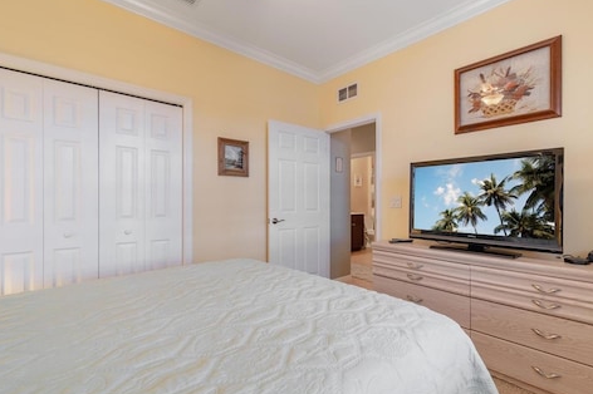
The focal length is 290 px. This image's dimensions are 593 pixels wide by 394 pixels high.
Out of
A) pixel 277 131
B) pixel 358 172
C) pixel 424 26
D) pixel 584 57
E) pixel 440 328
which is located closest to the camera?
pixel 440 328

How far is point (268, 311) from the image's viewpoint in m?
1.19

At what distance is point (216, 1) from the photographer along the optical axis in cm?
253

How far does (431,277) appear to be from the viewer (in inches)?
83.4

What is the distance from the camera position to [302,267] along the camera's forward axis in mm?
3617

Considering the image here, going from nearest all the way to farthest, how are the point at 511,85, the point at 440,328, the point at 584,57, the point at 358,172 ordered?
1. the point at 440,328
2. the point at 584,57
3. the point at 511,85
4. the point at 358,172

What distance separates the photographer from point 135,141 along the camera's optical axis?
2654mm

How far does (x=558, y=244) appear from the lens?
1.60 m

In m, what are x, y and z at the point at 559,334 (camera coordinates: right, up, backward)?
(1.52, -0.79, -1.49)

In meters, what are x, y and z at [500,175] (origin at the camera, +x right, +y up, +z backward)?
(1.46, 0.16, -1.88)

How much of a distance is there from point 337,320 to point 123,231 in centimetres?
221

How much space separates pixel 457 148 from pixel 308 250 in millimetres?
2110

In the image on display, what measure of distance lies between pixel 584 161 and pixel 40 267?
390cm

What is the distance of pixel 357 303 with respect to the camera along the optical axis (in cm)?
123

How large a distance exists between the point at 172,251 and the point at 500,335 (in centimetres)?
271

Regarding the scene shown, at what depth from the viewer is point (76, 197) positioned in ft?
7.87

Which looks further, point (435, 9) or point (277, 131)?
point (277, 131)

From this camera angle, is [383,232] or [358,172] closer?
[383,232]

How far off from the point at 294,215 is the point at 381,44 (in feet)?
7.16

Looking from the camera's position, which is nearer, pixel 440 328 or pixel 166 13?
pixel 440 328

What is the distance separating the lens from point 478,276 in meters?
1.84

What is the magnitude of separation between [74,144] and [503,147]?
11.1ft

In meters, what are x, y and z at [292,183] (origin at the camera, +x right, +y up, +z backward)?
(-0.02, 0.16, -3.57)
